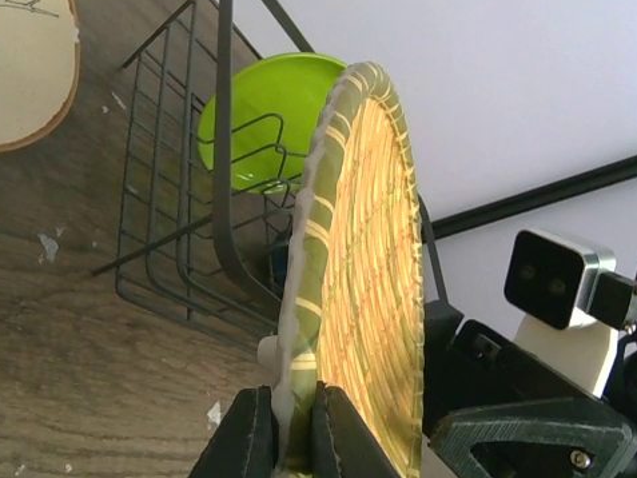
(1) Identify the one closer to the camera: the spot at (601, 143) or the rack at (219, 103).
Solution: the rack at (219, 103)
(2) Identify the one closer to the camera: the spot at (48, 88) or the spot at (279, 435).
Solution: the spot at (279, 435)
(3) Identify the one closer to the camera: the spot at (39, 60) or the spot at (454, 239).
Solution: the spot at (39, 60)
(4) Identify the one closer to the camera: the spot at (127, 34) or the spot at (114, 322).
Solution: the spot at (114, 322)
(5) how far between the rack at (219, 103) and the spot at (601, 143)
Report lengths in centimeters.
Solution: 81.4 cm
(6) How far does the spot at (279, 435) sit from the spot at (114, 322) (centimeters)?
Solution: 25.7 cm
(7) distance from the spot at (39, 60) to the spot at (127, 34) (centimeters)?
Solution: 15.2 cm
